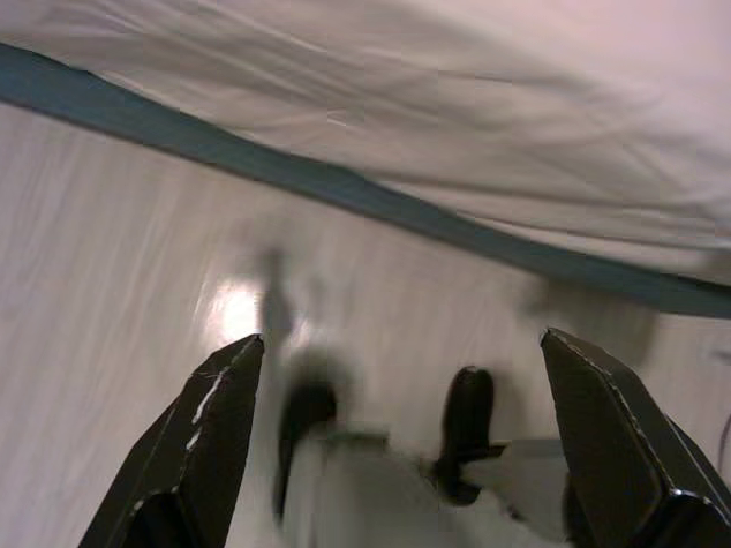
Query: So how far away from us is point x=167, y=528 in this picture, in centimetres?
Result: 6.9
Query: Estimate how far from the lens point x=24, y=231 is. Report lengths in centimetres.
Result: 55.0
Query: Estimate depth: point x=191, y=233. Report lengths in centimetres.
Result: 58.8
Query: How far into the scene is point x=194, y=408, counting from the camera, in centimetres?
Result: 7.5
Query: I want to know how far point x=615, y=502 is from the camera. Report lengths in centimetres.
Result: 7.8
